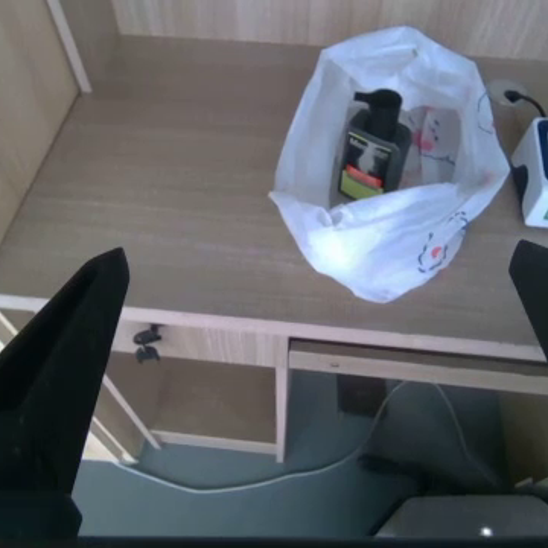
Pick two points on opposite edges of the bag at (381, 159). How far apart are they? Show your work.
True size: about 22.0 cm
Edges: (297, 110), (477, 215)
Size in pixels = sqrt((477 - 297)^2 + (215 - 110)^2) = 208 px
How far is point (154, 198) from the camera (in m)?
0.580
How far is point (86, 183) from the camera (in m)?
0.591
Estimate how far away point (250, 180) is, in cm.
59.7
